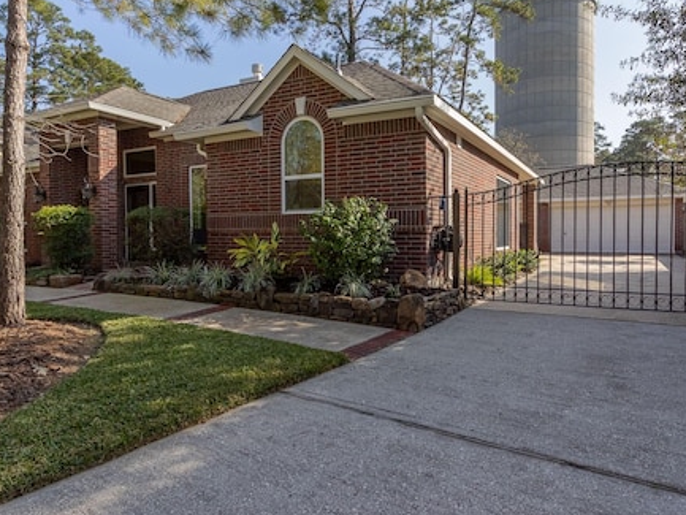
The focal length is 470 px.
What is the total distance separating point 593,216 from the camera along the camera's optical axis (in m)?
18.8

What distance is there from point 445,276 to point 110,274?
6512 mm

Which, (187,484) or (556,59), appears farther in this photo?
(556,59)

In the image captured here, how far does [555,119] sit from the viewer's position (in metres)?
39.7

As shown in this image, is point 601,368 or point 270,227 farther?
point 270,227

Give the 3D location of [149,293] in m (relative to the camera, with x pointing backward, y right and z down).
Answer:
(-8.69, -3.41, 0.62)

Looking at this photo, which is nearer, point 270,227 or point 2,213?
point 2,213

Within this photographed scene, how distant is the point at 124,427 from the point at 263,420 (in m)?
0.91

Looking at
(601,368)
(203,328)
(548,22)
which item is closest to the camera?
(601,368)

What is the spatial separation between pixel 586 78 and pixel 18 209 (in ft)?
150

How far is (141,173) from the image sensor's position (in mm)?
13120

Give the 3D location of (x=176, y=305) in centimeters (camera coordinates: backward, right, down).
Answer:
(-785, -266, 74)

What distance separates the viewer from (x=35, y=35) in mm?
23472

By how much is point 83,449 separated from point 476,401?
2.71 metres

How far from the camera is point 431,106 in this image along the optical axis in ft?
22.7

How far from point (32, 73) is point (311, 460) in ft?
91.0

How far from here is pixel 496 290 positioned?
8.80m

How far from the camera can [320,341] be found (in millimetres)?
5500

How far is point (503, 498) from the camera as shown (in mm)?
2456

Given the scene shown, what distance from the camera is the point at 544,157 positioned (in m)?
39.9

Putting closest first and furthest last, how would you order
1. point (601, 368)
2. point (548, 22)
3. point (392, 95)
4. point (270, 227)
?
point (601, 368)
point (392, 95)
point (270, 227)
point (548, 22)

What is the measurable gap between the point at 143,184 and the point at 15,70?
7.52m

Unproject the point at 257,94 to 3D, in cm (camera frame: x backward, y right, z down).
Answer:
(-859, -155, -302)
